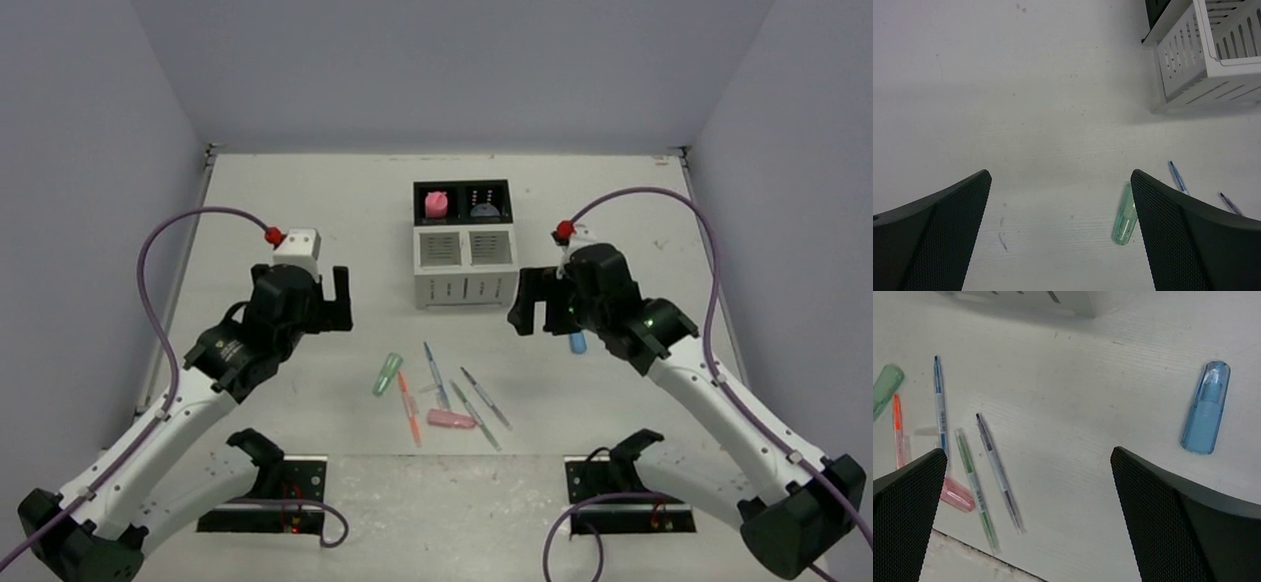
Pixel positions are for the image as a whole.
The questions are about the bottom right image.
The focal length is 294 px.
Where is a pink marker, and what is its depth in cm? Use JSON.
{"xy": [956, 496], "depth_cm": 34.7}
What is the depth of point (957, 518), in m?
0.36
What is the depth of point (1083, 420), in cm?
30.5
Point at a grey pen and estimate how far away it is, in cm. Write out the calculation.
Position in the image: (998, 471)
Edges: (978, 413), (1020, 533)
Apparent size = √((1020 − 978)² + (533 − 413)²) = 127 px
Actual size ≈ 14.6 cm
Depth = focal length × actual size ÷ apparent size = 294 × 14.6 ÷ 127 = 33.8 cm
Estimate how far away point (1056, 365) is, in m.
0.31
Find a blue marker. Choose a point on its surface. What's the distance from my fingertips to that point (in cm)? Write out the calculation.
Where the fingertips would meet: pixel (1028, 446), depth ≈ 14.9 cm
Blue marker: pixel (1206, 407), depth ≈ 26.0 cm
Forward = object depth − fingertip depth = 26.0 − 14.9 = 11.1 cm
Right of the fingertips ≈ 15.9 cm
Down from the fingertips ≈ -2.1 cm
Distance = √(forward² + right² + down²) = √(11.1² + 15.9² + (-2.1)²) = 19.5 cm
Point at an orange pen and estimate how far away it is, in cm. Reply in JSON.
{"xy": [898, 432], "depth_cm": 37.1}
